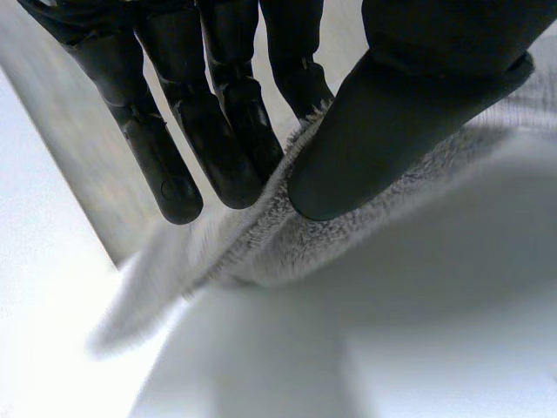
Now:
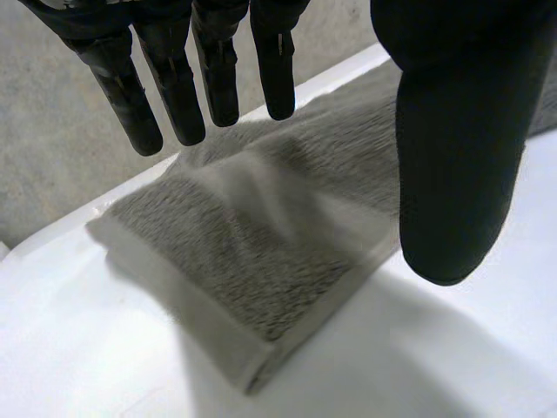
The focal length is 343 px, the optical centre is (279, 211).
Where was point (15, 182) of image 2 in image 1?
[132, 211]
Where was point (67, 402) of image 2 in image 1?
out of view
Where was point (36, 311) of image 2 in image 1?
[143, 376]
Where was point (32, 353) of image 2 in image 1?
out of view
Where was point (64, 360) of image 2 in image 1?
out of view
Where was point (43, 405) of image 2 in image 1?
out of view
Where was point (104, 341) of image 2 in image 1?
out of view
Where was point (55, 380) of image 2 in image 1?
out of view
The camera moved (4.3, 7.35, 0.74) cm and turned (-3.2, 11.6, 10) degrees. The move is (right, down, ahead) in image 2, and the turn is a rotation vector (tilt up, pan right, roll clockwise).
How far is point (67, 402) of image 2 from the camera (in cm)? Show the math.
In image 1: out of view, so can't triangulate
Depth by eye ≈ 16.4 cm
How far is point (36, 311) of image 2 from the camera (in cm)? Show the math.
In image 1: (143, 376)
Lens distortion: small
Corrected for the turn = (143, 376) rotated by (3.2, -11.6, -10) degrees = (93, 396)
Shift in y = 396 − 311 = 85 px
Pixels from centre = 396 − 211 = 185 px
Depth = (focal length × move down − pixels from centre × move ahead) / shift = (343 × 7.35 − 185 × 0.74) / 85 = (2521.05 − 136.9) / 85 = 2384.15 / 85 = 28.0 cm
